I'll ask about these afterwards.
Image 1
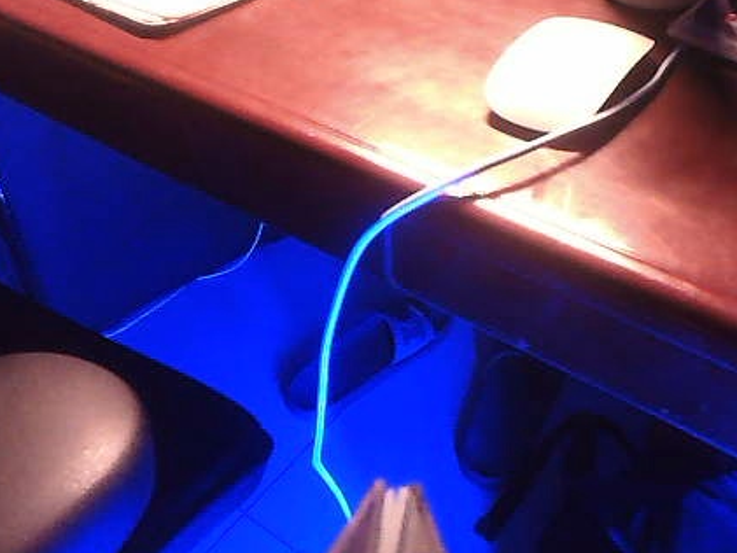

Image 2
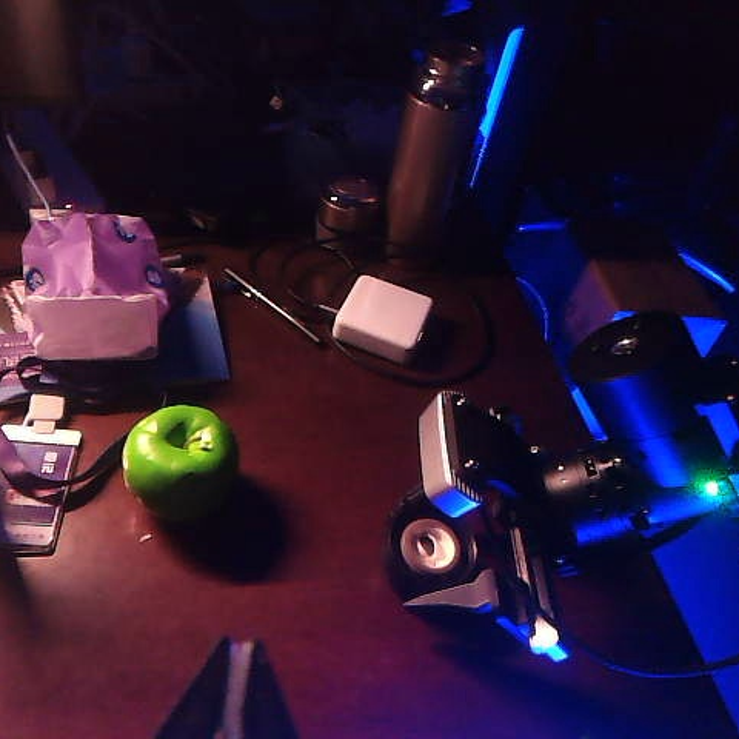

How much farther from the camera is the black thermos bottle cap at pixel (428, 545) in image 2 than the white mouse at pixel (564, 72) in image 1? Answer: 91mm
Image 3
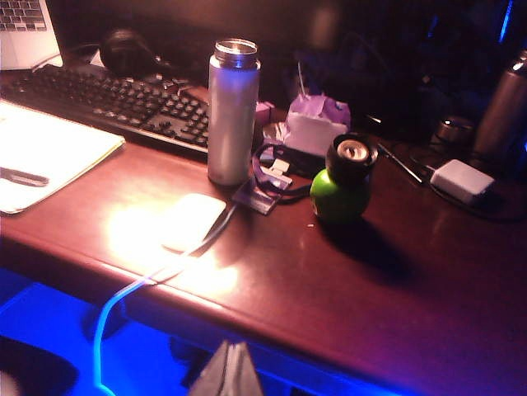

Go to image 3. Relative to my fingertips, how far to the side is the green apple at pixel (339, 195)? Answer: 96mm to the right
